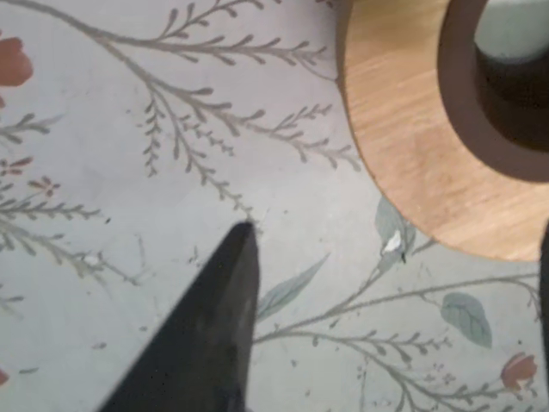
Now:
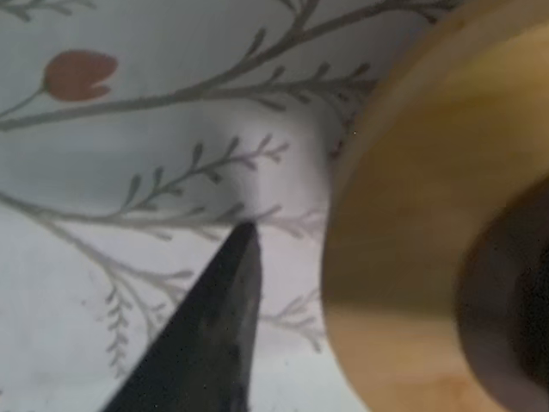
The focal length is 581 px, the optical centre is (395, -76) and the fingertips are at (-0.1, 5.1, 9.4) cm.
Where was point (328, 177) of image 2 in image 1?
[315, 17]
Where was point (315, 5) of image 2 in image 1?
out of view
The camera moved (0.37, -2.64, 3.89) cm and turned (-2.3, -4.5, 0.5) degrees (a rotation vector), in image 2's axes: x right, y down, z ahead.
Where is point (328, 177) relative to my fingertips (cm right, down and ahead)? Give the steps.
Match in image 1: (315, 17)
Lens distortion: small
Corrected for the turn = (315, 17) rotated by (2.3, 4.5, -0.5) degrees = (362, -7)
Shift in y = -7 - 177 = -184 px
Pixels from centre = -7 - (-76) = 69 px
Depth = (focal length × move down - pixels from centre × move ahead) / shift = (581 × (-2.64) - 69 × 3.89) / (-184) = (-1533.84 - 268.41) / (-184) = -1802.25 / (-184) = 9.8 cm
Right of the camera ≈ -1.1 cm
Down from the camera ≈ 4.0 cm
From the fingertips = (right, down, depth) - fingertips = (-1.1, 4.0, 9.8) - (-0.1, 5.1, 9.4) = (-1.0, -1.1, 0.4) cm
Between the fingers? maybe
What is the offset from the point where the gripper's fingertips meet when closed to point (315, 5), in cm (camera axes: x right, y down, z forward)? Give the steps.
Match in image 1: out of view, so can't triangulate
Depth ≈ 9.6 cm
Right of the camera = (x - centre x) × depth / focal length = (315 - 395) × 9.6 / 581 = -1.3 cm
Down from the camera = (y - centre y) × depth / focal length = (5 - (-76)) × 9.6 / 581 = 1.3 cm
From the fingertips = (right, down, depth) - fingertips = (-1.3, 1.3, 9.6) - (-0.1, 5.1, 9.4) = (-1.2, -3.8, 0.2) cm
Between the fingers? no
